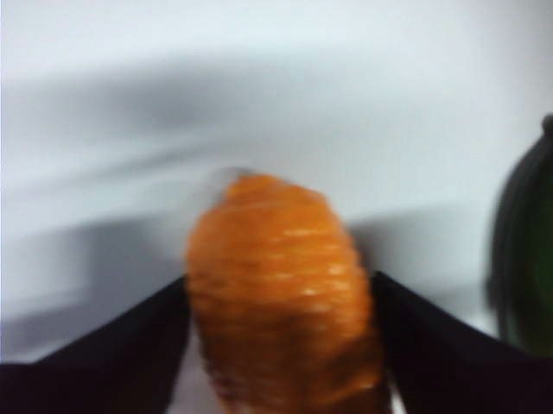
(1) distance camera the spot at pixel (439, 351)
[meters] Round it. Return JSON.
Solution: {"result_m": 0.09}
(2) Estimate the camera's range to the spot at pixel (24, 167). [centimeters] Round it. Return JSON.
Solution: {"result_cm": 14}
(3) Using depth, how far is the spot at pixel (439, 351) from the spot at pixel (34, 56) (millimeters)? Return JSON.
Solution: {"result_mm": 167}
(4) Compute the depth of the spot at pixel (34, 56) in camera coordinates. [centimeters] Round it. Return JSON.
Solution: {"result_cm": 15}
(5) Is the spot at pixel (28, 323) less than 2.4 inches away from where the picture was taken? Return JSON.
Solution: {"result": false}
